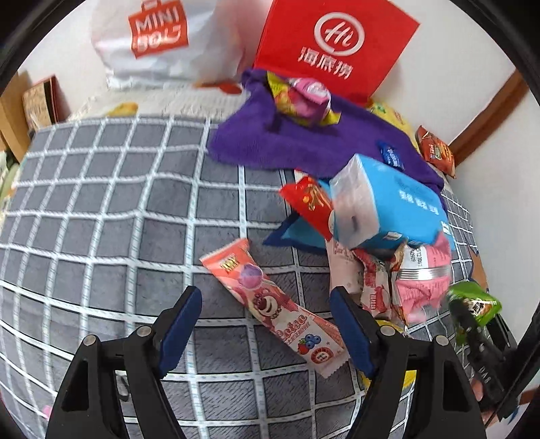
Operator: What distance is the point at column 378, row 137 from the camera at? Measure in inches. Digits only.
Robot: 12.6
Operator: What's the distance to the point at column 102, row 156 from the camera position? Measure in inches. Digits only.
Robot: 6.0
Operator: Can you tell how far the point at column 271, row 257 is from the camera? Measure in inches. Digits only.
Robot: 6.4
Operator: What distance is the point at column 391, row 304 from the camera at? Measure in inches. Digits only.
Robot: 5.7
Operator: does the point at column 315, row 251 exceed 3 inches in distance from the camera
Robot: yes
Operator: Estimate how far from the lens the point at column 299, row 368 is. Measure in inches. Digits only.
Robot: 4.9
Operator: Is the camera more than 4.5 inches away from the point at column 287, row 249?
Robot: yes
